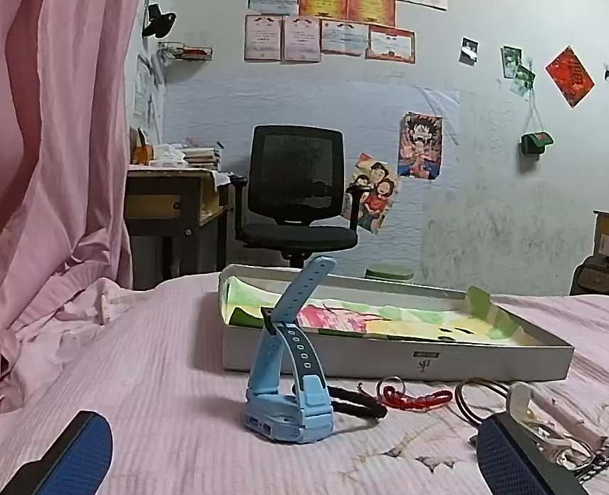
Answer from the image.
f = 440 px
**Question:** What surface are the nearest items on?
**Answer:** A pink cloth

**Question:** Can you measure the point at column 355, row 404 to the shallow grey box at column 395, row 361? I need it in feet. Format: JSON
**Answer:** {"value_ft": 0.3}

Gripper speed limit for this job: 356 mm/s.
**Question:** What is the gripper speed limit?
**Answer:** The gripper speed limit is 356 mm/s.

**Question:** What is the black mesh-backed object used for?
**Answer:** Sitting on

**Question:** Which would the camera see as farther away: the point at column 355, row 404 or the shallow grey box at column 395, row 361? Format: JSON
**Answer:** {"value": "shallow grey box"}

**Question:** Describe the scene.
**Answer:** A light blue wristwatch stands on a pink cloth in front of a shallow box, with cords and a red coiled item to its right. Behind them are an office chair, a desk with things piled on it, and a wall with certificates and posters. A pink curtain hangs on the left.

